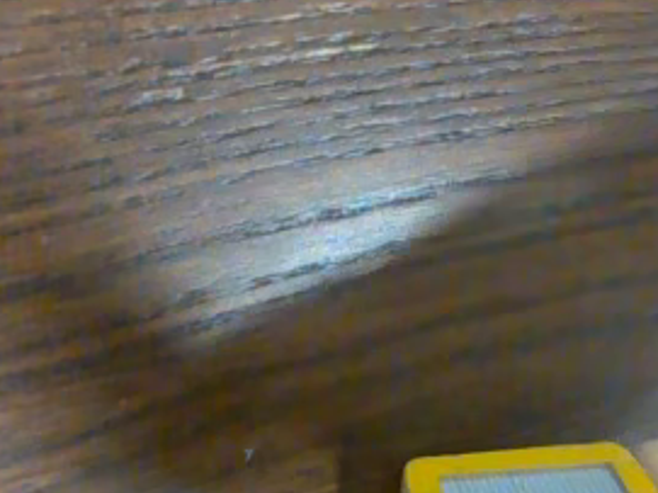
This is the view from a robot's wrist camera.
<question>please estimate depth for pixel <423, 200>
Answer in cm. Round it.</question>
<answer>9</answer>
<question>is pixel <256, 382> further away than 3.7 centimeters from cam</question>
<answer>yes</answer>
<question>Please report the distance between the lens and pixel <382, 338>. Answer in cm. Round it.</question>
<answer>9</answer>
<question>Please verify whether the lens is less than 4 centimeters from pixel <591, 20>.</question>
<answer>no</answer>
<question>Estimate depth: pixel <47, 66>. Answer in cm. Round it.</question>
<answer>7</answer>
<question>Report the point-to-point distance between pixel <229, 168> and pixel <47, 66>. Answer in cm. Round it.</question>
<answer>2</answer>
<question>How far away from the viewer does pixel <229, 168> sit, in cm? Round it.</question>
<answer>8</answer>
